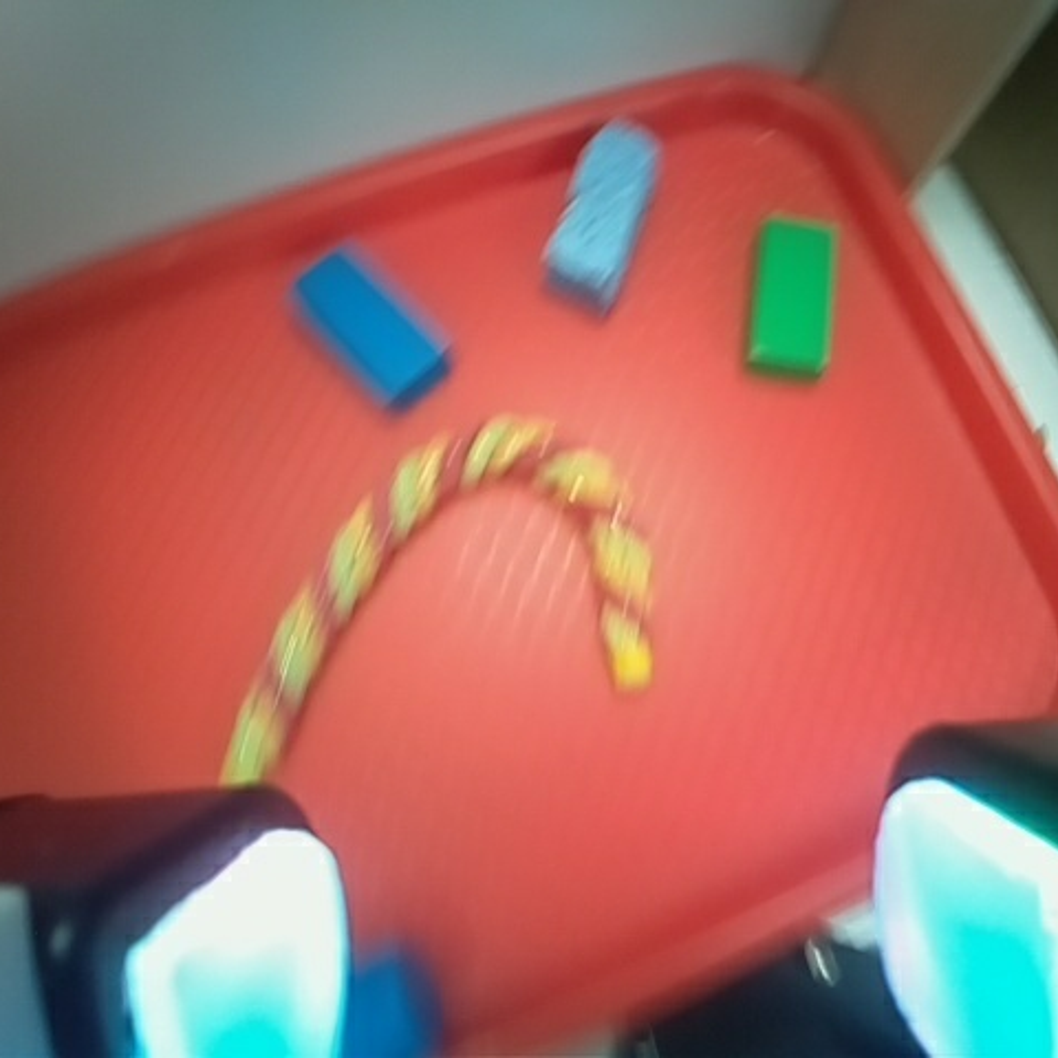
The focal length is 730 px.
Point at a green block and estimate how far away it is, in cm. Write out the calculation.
Pixel: (794, 294)
Edges: (753, 296), (834, 302)
Size in the image = sqrt((834 - 753)^2 + (302 - 296)^2) = 81 px
Real size: about 3.1 cm
Depth = focal length * real size / size in the image = 730 * 3.1 / 81 = 27.9 cm
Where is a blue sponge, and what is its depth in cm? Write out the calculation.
Pixel: (605, 214)
Edges: (570, 200), (640, 226)
Size in the image = sqrt((640 - 570)^2 + (226 - 200)^2) = 75 px
Real size: about 2.8 cm
Depth = focal length * real size / size in the image = 730 * 2.8 / 75 = 27.3 cm
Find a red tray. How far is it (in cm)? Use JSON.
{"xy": [878, 552], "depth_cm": 26.7}
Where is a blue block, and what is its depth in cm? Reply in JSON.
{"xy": [369, 325], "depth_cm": 25.8}
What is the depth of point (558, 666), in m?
0.249
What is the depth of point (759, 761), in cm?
24.8
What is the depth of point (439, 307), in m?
0.275
